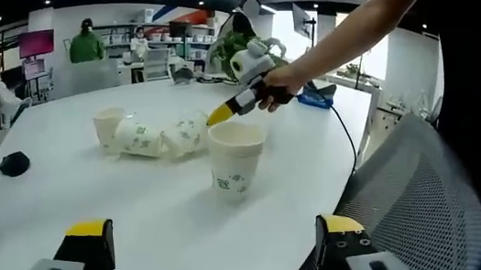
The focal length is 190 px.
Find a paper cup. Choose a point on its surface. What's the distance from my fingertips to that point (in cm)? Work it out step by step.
Where the fingertips would meet: pixel (210, 204), depth ≈ 12.4 cm
Paper cup: pixel (135, 138), depth ≈ 32.8 cm
Ahead = object depth - fingertip depth = 32.8 - 12.4 = 20.4 cm
Right of the fingertips ≈ -13.9 cm
Down from the fingertips ≈ -3.4 cm
Distance = √(ahead² + right² + down²) = √(20.4² + (-13.9)² + (-3.4)²) = 24.9 cm
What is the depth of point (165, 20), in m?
5.21
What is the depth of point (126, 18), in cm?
441.7
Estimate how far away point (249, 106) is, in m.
0.36
